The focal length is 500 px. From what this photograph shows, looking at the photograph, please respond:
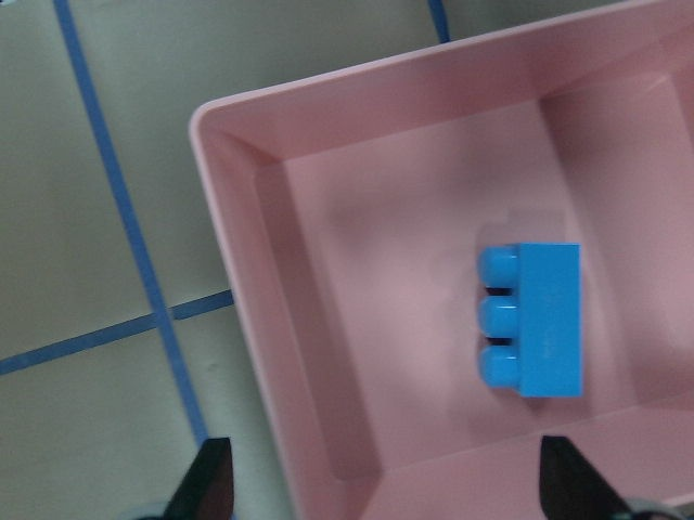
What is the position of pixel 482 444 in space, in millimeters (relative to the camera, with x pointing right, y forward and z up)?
(95, 365, -135)

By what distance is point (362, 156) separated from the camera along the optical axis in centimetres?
36.2

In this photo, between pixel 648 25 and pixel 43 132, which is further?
pixel 43 132

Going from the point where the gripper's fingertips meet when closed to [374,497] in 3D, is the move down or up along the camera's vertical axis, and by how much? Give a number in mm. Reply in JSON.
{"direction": "down", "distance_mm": 104}

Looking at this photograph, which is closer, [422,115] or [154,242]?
[422,115]

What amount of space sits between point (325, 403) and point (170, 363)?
4.56 inches

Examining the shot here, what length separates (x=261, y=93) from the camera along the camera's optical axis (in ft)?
0.81

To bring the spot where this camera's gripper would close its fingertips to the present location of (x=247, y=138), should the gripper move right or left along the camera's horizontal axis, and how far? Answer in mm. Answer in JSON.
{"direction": "left", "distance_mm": 74}

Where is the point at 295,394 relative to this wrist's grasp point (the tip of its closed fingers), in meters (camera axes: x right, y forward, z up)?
(-0.047, 0.152, -0.026)

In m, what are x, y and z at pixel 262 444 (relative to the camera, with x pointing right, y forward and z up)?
(-0.064, 0.364, -0.135)

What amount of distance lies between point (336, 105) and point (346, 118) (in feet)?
0.09

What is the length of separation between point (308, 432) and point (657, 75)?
35.2cm

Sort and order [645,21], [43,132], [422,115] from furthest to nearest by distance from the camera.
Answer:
1. [43,132]
2. [422,115]
3. [645,21]

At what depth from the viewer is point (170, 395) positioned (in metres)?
0.36

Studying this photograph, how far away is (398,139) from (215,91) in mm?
137

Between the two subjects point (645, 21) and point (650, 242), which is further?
point (650, 242)

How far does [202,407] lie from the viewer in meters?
0.36

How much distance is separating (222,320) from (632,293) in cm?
29.9

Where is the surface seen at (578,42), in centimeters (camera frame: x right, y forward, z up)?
(12.6, 27.8, 12.1)

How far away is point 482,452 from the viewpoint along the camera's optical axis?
0.36 meters

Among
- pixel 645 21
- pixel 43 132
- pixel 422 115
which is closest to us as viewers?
pixel 645 21

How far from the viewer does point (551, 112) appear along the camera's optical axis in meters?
0.36

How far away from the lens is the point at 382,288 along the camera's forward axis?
0.36m

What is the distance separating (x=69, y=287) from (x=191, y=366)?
0.10 m

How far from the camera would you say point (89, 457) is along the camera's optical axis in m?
0.36

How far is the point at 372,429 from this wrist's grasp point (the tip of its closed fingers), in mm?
215

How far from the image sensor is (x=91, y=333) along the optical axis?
14.20 inches
